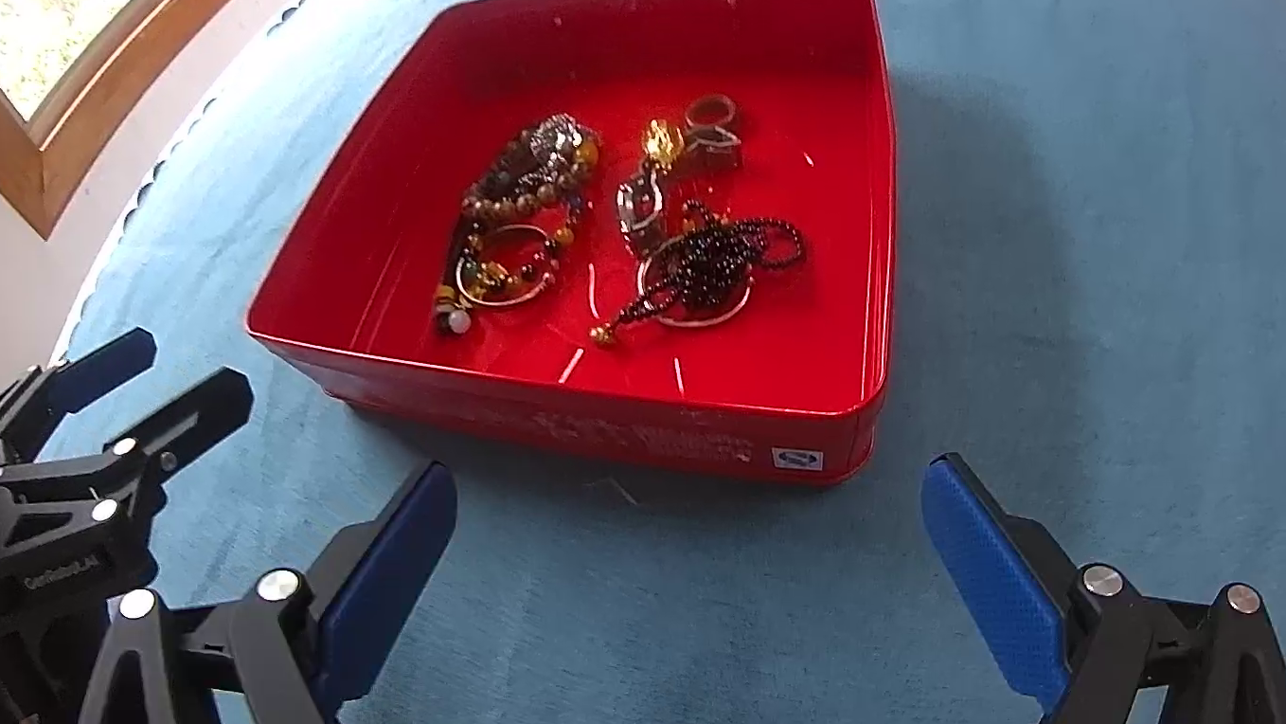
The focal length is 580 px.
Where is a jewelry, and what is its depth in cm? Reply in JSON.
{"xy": [701, 270], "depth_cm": 22.6}
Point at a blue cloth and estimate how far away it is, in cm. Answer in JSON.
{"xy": [1169, 309], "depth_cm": 18.8}
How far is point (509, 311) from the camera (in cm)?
25.3
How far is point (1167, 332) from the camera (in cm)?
18.3
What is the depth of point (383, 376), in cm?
18.1
